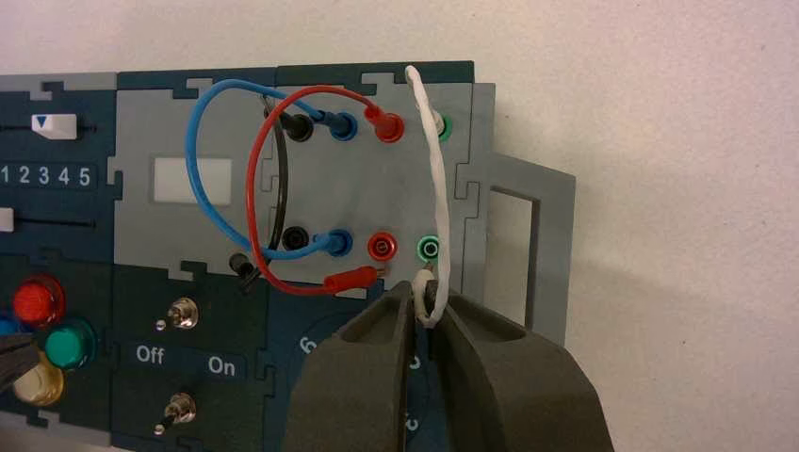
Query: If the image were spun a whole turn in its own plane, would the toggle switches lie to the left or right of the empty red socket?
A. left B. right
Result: A
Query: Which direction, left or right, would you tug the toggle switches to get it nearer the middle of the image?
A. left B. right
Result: B
